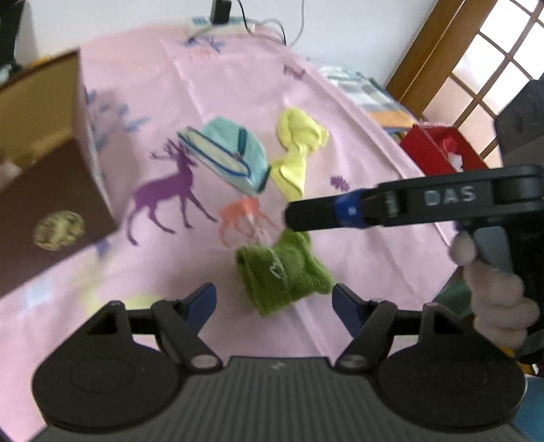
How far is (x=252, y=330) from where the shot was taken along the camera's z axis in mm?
186

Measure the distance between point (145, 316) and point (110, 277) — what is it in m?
0.116

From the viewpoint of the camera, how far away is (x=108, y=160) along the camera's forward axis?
0.224m

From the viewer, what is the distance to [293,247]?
0.651 feet

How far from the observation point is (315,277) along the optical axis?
19.2 cm

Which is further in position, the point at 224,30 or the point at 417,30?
the point at 417,30

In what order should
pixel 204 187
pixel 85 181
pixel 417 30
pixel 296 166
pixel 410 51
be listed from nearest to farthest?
pixel 85 181 → pixel 204 187 → pixel 296 166 → pixel 417 30 → pixel 410 51

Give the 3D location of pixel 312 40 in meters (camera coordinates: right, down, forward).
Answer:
(0.118, -0.673, 0.736)

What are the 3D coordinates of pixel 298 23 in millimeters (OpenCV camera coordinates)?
(61, -671, 641)

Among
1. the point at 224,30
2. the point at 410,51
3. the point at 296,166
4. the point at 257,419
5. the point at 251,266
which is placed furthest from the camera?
the point at 410,51

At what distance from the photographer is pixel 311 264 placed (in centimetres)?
19.4

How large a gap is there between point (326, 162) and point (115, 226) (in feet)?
0.814

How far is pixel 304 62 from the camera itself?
0.466 m

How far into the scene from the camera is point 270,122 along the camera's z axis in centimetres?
31.8

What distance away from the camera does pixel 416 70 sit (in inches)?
43.40

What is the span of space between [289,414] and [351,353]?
0.029 m

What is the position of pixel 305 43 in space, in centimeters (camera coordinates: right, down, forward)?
(8.9, -65.4, 73.3)

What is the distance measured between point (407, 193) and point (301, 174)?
197 millimetres

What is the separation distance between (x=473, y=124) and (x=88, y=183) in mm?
1547

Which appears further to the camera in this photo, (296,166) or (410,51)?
(410,51)

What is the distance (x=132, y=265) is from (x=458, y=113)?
155.1cm

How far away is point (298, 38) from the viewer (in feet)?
2.294

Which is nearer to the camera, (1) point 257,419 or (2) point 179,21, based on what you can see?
(1) point 257,419
